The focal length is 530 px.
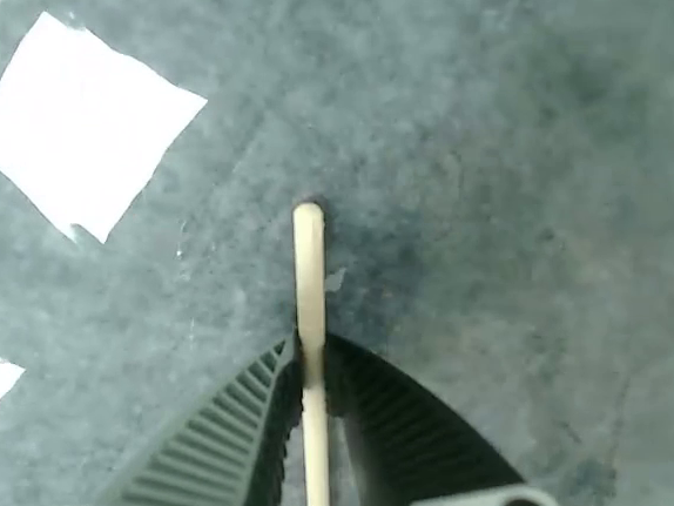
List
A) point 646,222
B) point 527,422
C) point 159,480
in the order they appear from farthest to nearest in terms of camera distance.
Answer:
point 527,422, point 646,222, point 159,480

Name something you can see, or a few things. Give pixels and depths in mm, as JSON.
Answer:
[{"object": "chopstick", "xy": [307, 272], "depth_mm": 112}]

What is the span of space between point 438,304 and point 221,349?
5.0cm

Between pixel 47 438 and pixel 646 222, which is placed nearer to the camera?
pixel 646 222

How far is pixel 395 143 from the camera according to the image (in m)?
0.101

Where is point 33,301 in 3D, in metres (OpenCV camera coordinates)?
(-0.065, 0.010, 0.115)

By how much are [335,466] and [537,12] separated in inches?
4.30

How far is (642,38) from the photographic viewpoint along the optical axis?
94mm

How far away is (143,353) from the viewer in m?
0.121

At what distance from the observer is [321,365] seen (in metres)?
0.118

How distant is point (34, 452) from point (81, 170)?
0.254 feet

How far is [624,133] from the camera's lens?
0.331ft

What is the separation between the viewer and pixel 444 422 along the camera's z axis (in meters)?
0.094

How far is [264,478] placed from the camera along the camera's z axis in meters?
0.090

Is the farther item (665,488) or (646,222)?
(665,488)

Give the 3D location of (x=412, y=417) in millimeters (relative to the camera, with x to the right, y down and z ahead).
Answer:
(14, 30, 96)

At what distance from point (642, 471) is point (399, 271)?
91 millimetres

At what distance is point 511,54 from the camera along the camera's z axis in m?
0.095
